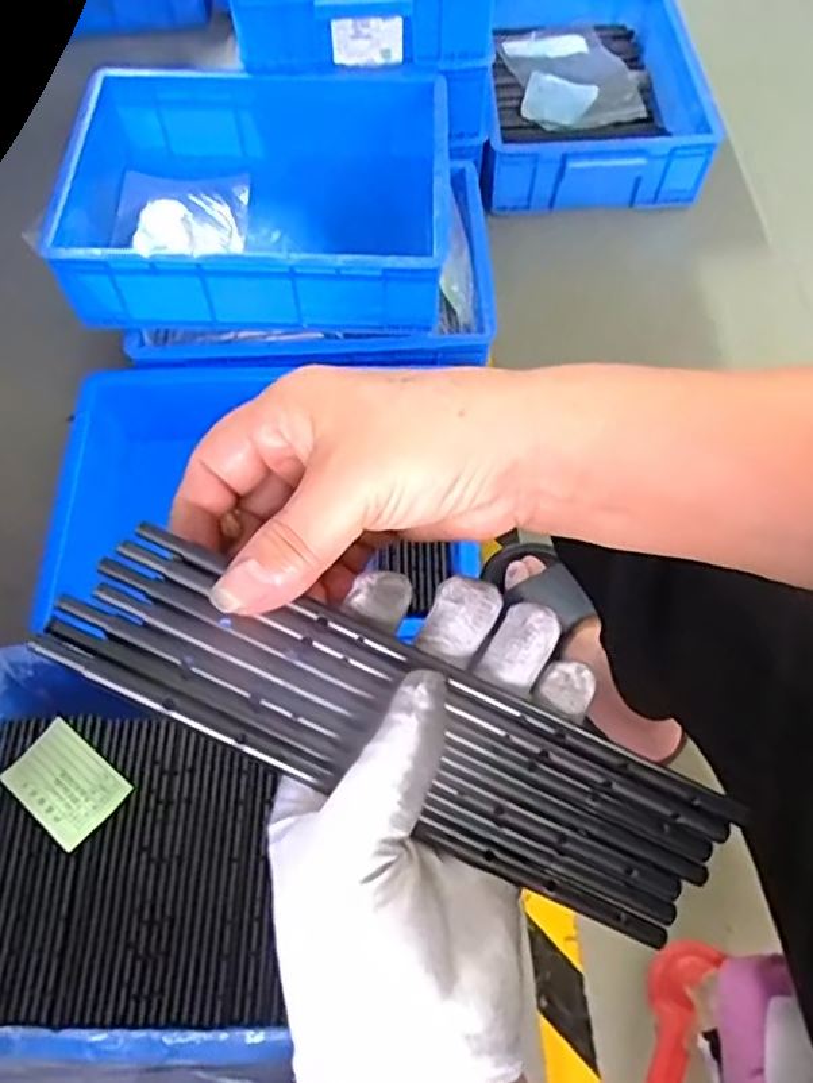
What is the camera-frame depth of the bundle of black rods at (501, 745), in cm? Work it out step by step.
Edge pixels: (93, 588), (707, 879)
Physical size across the line of sight ≈ 22.0 cm
Size in pixels = √((707 - 93)² + (879 - 588)²) = 679 px
Focal length ≈ 800 px
Distance = focal length × physical size / size in pixels = 800 × 22.0 / 679 = 25.9 cm
